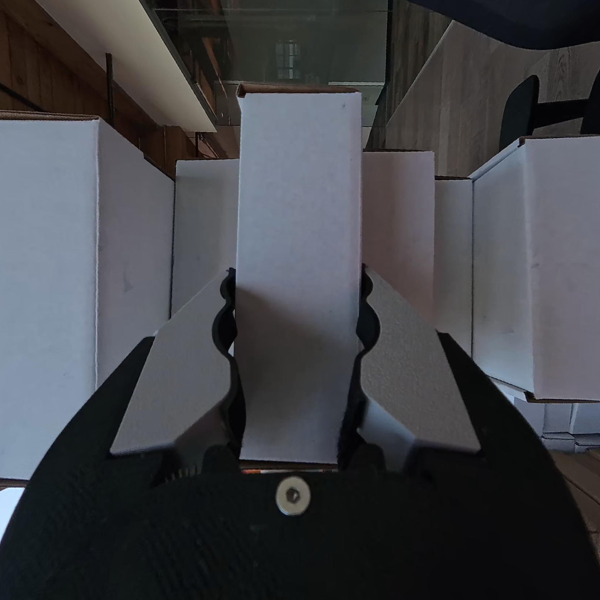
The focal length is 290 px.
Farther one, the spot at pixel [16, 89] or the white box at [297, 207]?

The spot at pixel [16, 89] is farther.

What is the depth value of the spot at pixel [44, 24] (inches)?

About 87 inches.

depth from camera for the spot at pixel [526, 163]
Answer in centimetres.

I'd estimate 17 centimetres.

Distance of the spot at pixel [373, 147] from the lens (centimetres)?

Around 470 centimetres.

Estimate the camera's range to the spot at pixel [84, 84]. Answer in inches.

Approximately 115 inches.

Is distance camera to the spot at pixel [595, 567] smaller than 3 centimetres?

No

